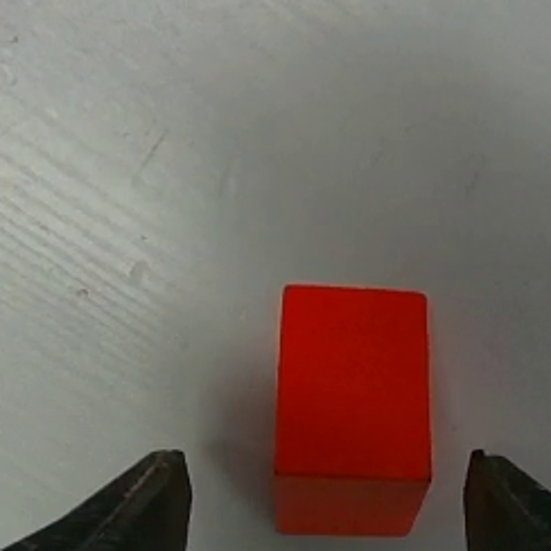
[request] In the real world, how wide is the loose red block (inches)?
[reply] 1.0 inches
